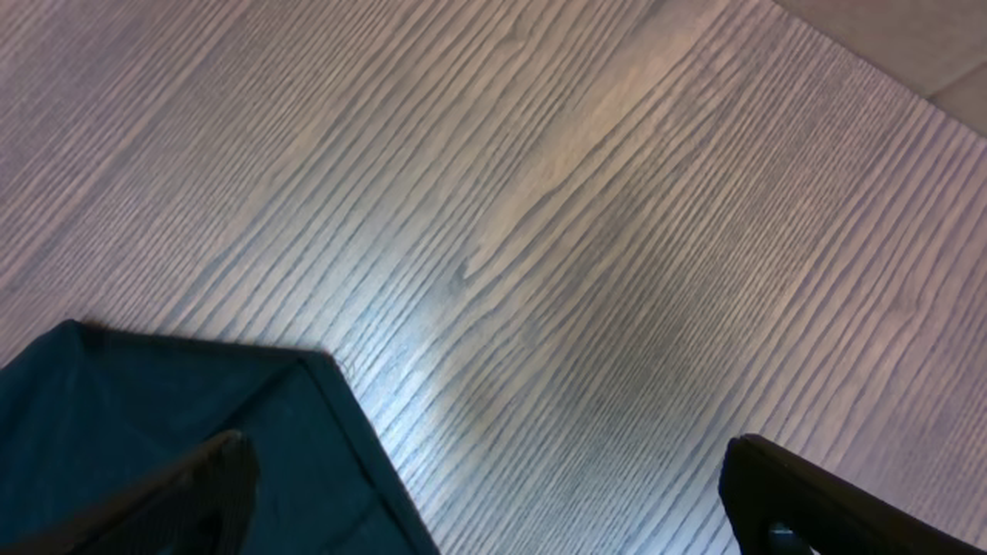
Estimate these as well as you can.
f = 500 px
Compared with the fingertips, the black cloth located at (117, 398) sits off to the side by 208 mm to the left.
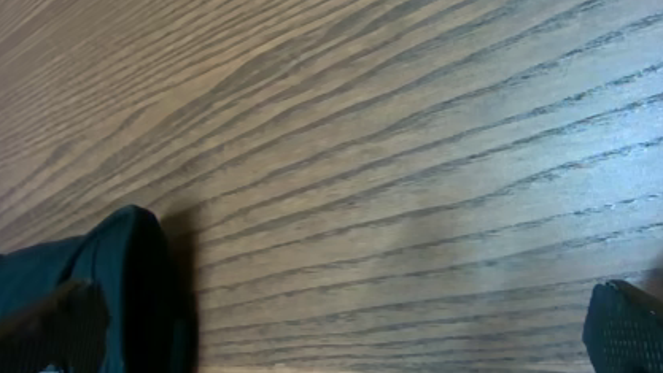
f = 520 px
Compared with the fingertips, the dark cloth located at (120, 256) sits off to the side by 86 mm to the left.
